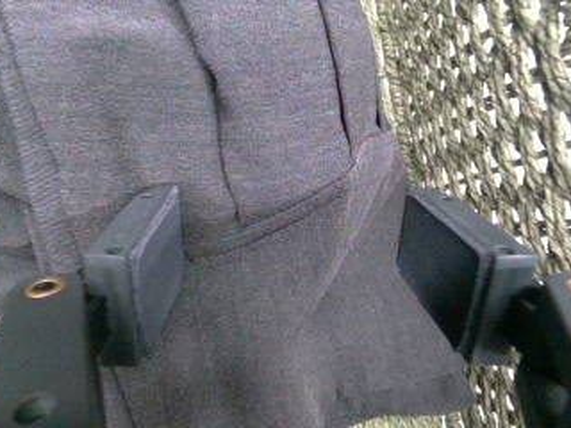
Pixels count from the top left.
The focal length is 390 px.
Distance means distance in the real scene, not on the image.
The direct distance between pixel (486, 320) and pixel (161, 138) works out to 8.8 centimetres.
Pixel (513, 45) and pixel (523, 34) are 0.5 centimetres apart.
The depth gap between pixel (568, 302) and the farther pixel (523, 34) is 7.4 centimetres.
